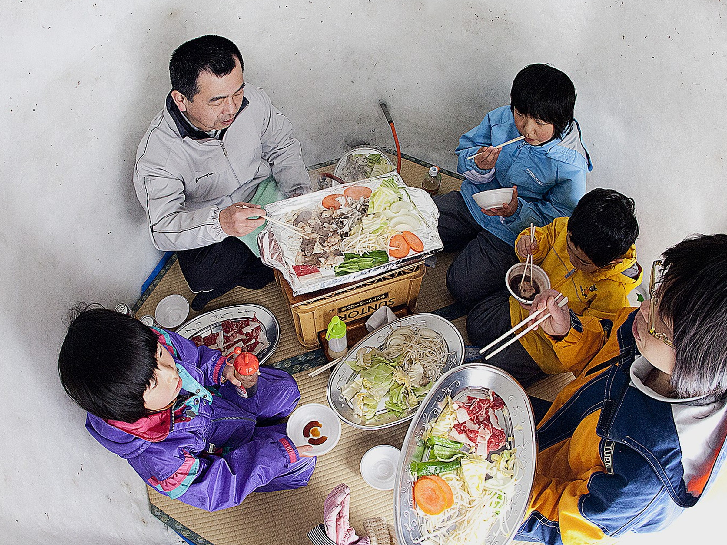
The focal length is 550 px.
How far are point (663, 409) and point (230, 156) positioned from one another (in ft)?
6.93

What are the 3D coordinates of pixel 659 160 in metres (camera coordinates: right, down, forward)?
(1.62, -0.61, 3.07)

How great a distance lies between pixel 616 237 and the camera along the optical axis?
7.41 feet

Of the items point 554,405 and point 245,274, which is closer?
point 554,405

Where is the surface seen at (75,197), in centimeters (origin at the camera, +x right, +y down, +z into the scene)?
(-130, -34, 242)

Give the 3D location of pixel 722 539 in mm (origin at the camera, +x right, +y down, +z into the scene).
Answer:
(1493, 1114, 2351)

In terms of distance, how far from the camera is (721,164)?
2.78 meters

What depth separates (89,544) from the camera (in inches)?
85.5

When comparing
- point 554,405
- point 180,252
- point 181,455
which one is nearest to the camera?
point 181,455

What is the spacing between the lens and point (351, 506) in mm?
2603

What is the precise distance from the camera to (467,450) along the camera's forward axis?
7.37ft

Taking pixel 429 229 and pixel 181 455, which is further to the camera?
pixel 429 229

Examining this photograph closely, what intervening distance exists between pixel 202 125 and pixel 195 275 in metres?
0.83

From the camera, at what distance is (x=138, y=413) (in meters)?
1.79

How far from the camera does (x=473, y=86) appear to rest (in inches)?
141

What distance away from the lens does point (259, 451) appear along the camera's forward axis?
2.30m

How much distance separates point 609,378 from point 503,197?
106 cm

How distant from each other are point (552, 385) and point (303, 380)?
4.28 ft

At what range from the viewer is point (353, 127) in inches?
146

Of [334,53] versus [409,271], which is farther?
[334,53]

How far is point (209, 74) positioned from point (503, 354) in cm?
189

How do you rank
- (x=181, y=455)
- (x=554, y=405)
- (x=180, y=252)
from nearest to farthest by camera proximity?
(x=181, y=455) → (x=554, y=405) → (x=180, y=252)

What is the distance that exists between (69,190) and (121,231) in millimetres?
448
